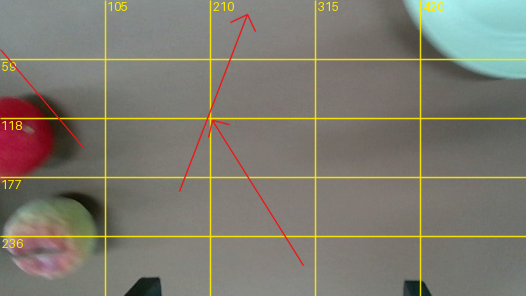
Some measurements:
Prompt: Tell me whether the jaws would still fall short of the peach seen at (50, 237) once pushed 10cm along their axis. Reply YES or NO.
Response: YES.

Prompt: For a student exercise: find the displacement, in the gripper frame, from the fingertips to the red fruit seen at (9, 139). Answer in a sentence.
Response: Go 25.0cm left, 3.9cm up and 19.4cm forward.

